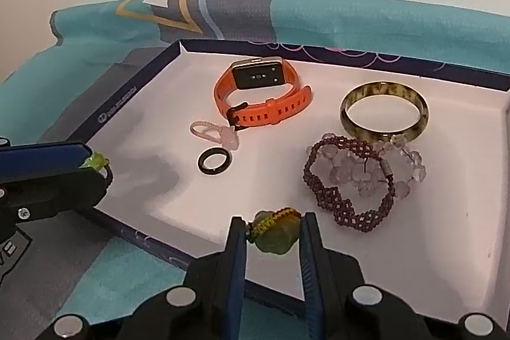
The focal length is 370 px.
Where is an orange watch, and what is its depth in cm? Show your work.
Location: (249, 73)
Endpoints: (214, 97), (304, 85)
Span in the image = √((304 − 214)² + (97 − 85)²) = 91 px
Actual span ≈ 7.1 cm
Distance = focal length × actual span / span in the image = 370 × 7.1 / 91 = 28.9 cm
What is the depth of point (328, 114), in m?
0.261
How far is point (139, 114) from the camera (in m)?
0.296
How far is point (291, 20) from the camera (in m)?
0.343
